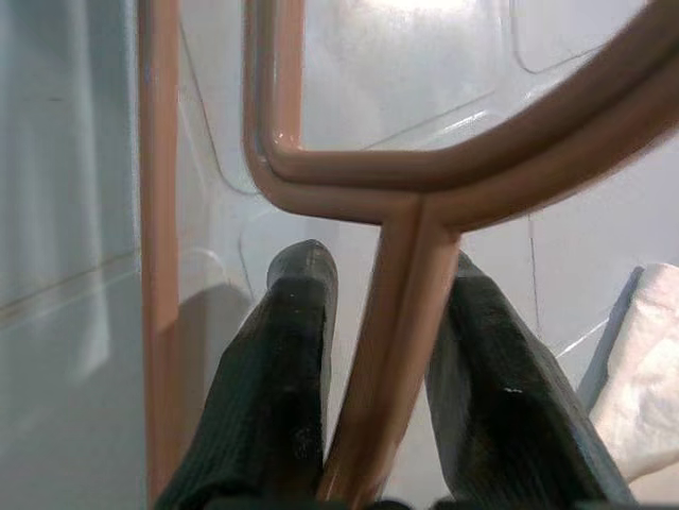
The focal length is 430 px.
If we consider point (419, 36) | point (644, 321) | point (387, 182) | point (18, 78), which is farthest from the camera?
point (644, 321)

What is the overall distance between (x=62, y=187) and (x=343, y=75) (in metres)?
0.072

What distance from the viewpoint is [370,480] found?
2.74 inches

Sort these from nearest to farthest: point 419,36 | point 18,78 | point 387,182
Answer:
point 387,182
point 18,78
point 419,36

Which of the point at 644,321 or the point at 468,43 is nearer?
the point at 468,43

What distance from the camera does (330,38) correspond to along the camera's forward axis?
0.109 meters

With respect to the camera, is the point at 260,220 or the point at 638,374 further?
the point at 638,374

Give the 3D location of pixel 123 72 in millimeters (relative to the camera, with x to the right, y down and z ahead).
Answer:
(-48, -40, 95)

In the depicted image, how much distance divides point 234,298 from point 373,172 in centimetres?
6.2

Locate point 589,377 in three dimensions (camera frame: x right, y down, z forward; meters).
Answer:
(0.104, 0.052, 0.180)

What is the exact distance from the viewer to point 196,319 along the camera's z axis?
4.45 inches

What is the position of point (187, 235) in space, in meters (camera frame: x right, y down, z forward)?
(-0.037, -0.004, 0.104)

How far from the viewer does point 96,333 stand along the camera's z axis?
10.1 centimetres

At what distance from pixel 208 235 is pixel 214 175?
0.014 m

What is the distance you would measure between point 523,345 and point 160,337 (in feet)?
0.271

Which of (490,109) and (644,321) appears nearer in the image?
(490,109)

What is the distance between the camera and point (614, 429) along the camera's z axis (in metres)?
0.189

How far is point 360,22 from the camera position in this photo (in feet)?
0.374

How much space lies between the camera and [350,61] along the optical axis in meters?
0.114

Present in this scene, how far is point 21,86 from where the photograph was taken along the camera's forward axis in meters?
0.089

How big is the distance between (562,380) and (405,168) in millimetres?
38

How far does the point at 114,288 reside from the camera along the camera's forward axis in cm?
10.0
